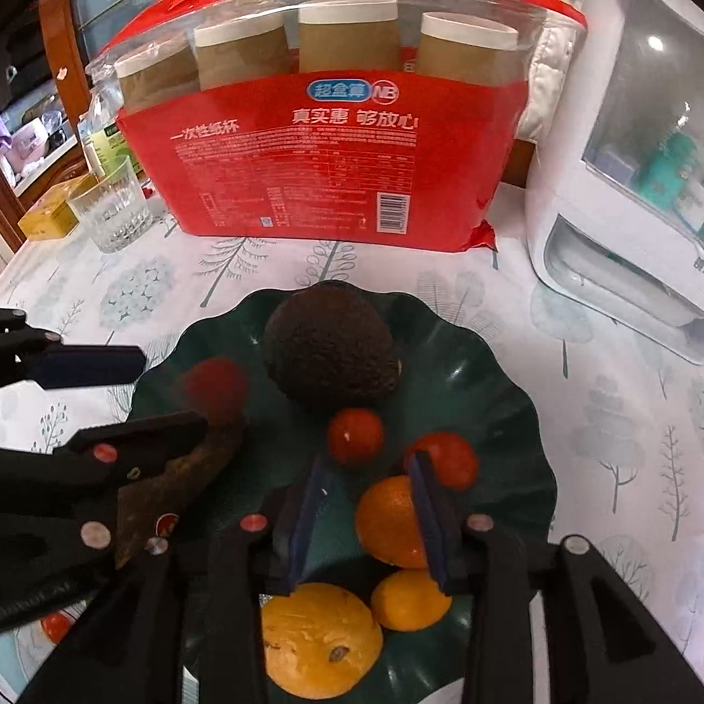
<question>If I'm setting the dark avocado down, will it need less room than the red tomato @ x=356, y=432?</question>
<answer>No.</answer>
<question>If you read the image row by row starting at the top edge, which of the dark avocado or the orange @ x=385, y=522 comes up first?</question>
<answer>The dark avocado.</answer>
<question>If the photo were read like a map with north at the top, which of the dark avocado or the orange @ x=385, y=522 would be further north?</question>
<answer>The dark avocado.</answer>
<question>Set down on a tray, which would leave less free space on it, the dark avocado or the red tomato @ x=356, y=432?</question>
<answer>The dark avocado.</answer>
